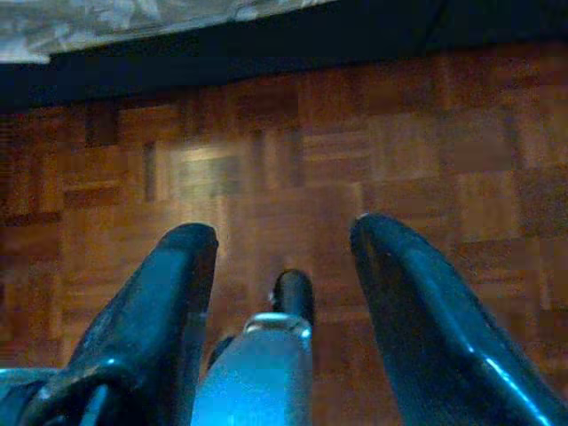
1. How far is the point at x=303, y=139 from me, looking through this camera?
Depth: 70.5 cm.
2. Tell me the distance from the camera to the point at x=462, y=283.
Somewhere near 6.6 cm.
3. Give me the direct distance from the point at x=303, y=139 to the point at x=16, y=343.
Best guess: 76.2 cm.
4. Give me the depth of the point at x=271, y=226.
Around 69.8 cm.
5. How much distance lies between the point at x=362, y=141 and the point at x=265, y=132, point to point?
Around 19.1 cm, point to point.
6. Check: the point at x=265, y=132 nearer than 200 cm to camera?
Yes
7. In three-dimensional space, how far apart are the point at x=271, y=226 and the point at x=261, y=105?
Around 24.5 cm.
